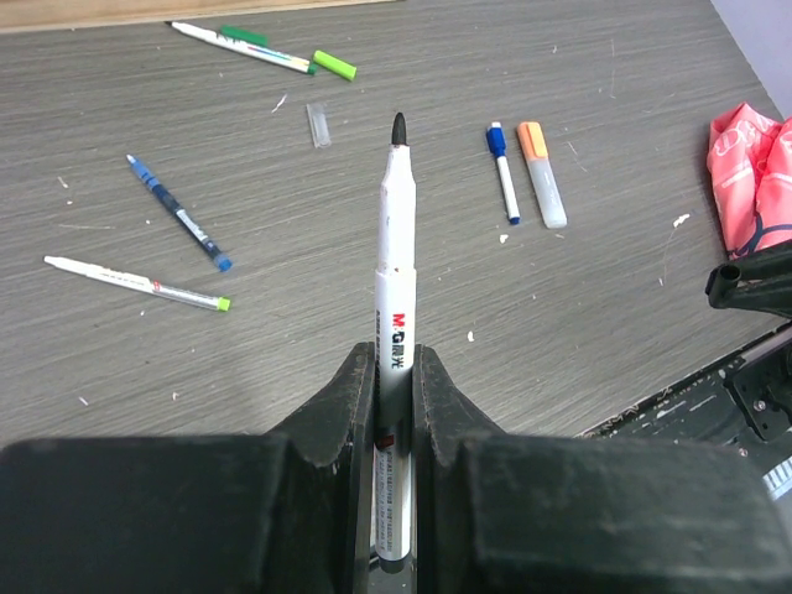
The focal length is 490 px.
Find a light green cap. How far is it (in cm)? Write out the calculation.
Pixel: (334, 64)
Opposite edges: (313, 54), (355, 75)
Span in the image = √((355 - 313)² + (75 - 54)²) = 47 px
Actual span ≈ 4.4 cm
Depth = focal length × actual span / span in the image = 490 × 4.4 / 47 = 45.9 cm
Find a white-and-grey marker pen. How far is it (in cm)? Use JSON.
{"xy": [396, 260], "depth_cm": 11.4}
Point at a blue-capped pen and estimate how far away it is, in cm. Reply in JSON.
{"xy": [504, 172], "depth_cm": 47.9}
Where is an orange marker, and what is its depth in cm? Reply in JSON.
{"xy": [542, 172], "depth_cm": 48.4}
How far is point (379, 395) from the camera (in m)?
0.125
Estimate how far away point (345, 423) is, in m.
0.085
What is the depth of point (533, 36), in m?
0.565
